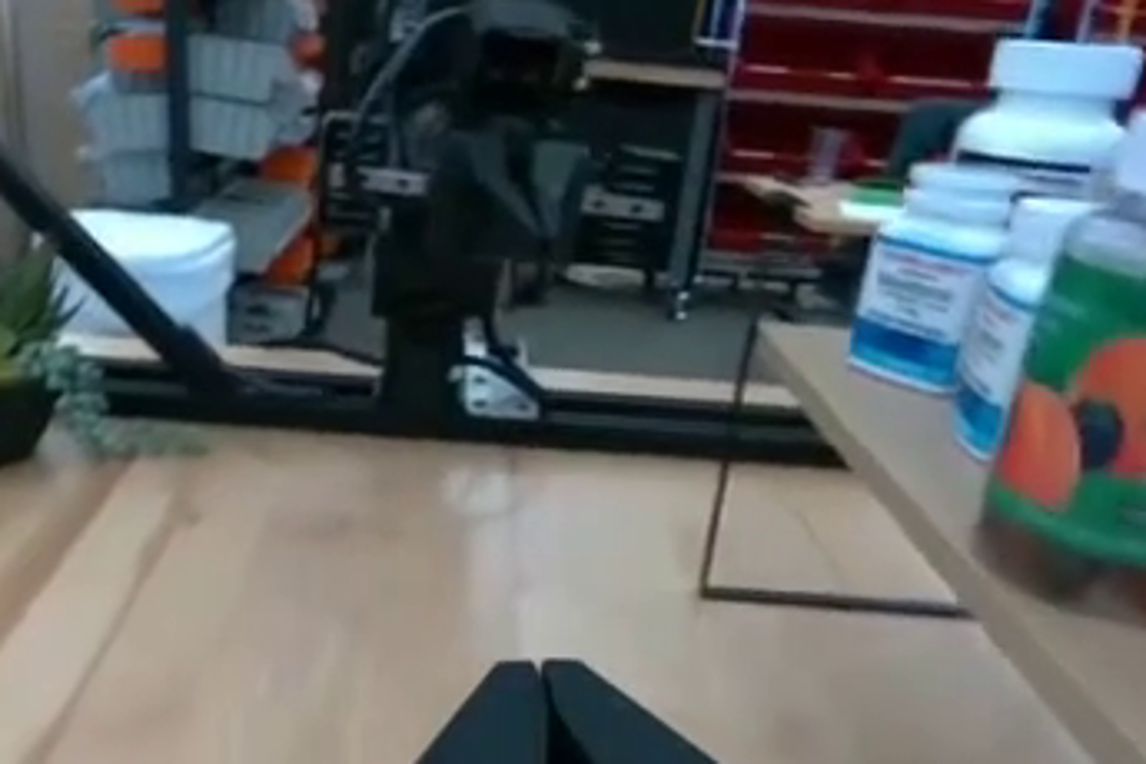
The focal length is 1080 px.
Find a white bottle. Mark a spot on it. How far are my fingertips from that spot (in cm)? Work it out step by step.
Where the fingertips would meet: pixel (533, 701), depth ≈ 10.9 cm
White bottle: pixel (991, 360), depth ≈ 35.5 cm
Ahead = object depth - fingertip depth = 35.5 - 10.9 = 24.6 cm
Right of the fingertips ≈ 17.6 cm
Down from the fingertips ≈ -7.1 cm
Distance = √(ahead² + right² + down²) = √(24.6² + 17.6² + (-7.1)²) = 31.1 cm
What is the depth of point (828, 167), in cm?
288.2
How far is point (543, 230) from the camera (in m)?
0.475
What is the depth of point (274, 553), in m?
0.573
